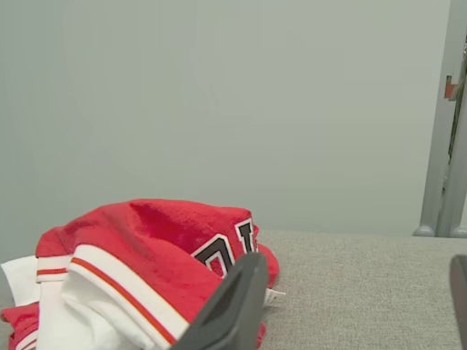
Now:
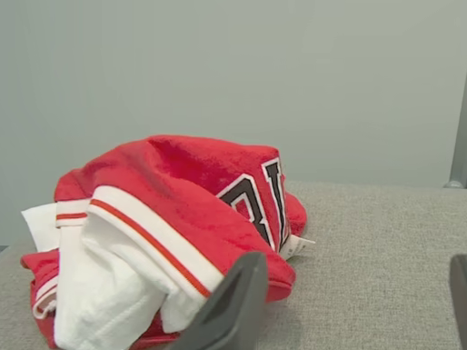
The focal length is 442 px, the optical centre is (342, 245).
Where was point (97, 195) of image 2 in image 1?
[78, 253]
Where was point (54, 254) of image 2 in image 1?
[33, 308]
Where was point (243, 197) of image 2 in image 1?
[216, 255]
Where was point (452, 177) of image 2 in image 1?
[422, 224]
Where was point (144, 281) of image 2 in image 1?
[121, 336]
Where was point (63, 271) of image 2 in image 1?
[42, 326]
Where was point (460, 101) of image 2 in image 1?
[427, 152]
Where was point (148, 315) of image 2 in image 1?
out of view
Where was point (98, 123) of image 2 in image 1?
[77, 169]
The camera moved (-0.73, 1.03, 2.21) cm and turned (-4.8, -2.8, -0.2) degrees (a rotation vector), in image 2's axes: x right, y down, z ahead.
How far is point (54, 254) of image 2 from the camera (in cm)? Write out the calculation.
In image 1: (33, 308)
Lens distortion: too large to triangulate
Estimated depth ≈ 27.2 cm
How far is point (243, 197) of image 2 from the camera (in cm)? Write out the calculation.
In image 1: (216, 255)
Lens distortion: small
Without the rotation = (216, 255) rotated by (4.8, 2.8, 0.2) degrees = (239, 218)
Disparity in y = 218 − 197 = 21 px
Pixels from centre = 218 − 245 = -27 px
Depth = (focal length × move down − pixels from centre × move ahead) ÷ disparity = (442 × 1.03 − (-27) × 2.21) ÷ 21 = (455.26 − (-59.67)) ÷ 21 = 514.93 ÷ 21 = 24.5 cm
